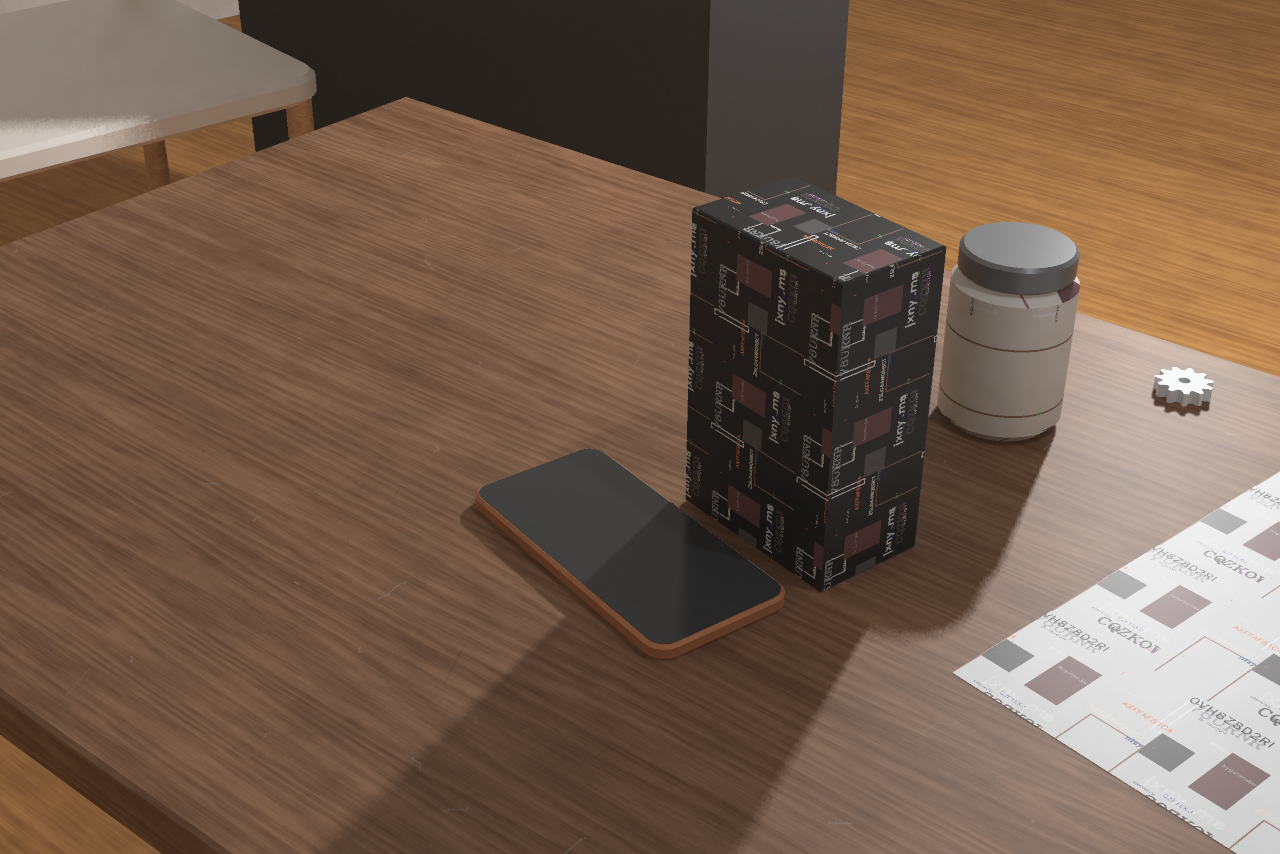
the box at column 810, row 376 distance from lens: 29.9 inches
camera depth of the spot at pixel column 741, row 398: 31.7 inches
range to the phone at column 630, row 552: 32.2 inches
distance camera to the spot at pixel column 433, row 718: 28.6 inches
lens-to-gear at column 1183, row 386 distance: 37.7 inches
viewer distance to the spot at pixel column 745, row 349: 31.1 inches
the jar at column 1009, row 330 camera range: 34.7 inches
